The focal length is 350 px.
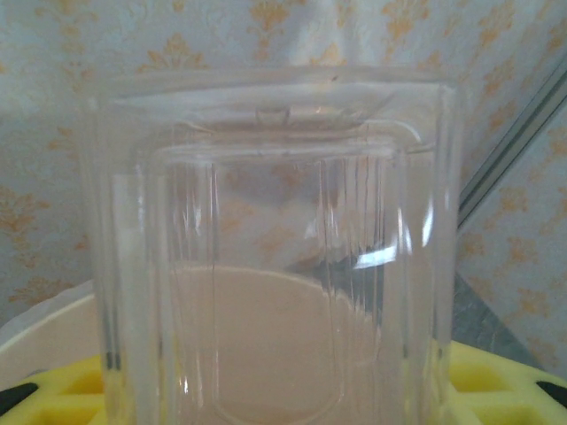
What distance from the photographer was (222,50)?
0.917ft

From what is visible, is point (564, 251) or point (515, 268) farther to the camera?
point (515, 268)

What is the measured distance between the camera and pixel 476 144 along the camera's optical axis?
568 millimetres

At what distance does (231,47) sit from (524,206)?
0.583 m

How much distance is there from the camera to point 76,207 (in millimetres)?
323

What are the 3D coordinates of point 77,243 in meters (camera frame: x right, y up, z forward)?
(-0.205, -0.030, 0.352)

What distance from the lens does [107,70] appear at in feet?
0.830

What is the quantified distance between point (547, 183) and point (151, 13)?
0.631m

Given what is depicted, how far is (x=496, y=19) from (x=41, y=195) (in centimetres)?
50.3

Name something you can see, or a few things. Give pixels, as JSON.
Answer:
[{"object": "clear bottle", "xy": [275, 248]}]

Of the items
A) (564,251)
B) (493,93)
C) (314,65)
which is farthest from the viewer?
(564,251)

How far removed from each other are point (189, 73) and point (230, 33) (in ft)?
0.151

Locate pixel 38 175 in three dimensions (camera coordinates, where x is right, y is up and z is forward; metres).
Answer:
(-0.199, 0.031, 0.285)

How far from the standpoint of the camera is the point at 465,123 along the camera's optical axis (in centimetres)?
51.0

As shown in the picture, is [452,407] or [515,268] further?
[515,268]

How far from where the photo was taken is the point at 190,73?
274 millimetres

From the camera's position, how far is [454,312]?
1.994 feet

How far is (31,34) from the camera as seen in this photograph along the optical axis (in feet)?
0.720
